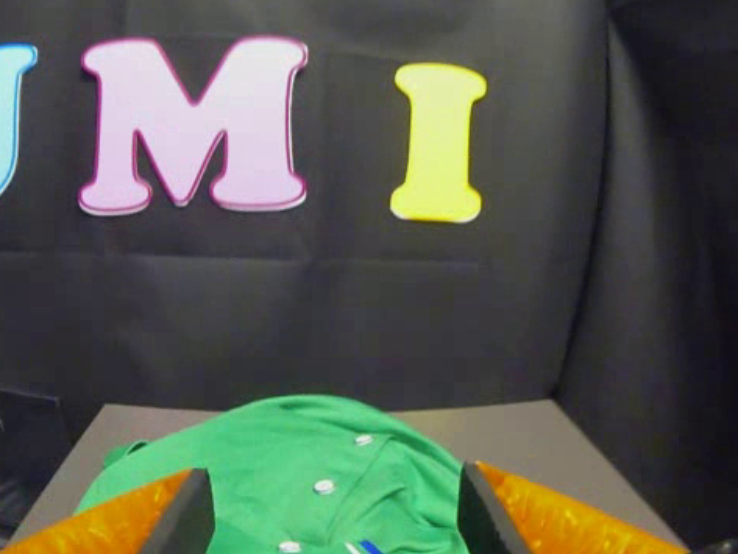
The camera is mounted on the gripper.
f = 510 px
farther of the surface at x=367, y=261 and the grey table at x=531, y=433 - The surface at x=367, y=261.
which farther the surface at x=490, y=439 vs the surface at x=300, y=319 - The surface at x=300, y=319.
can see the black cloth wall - Yes.
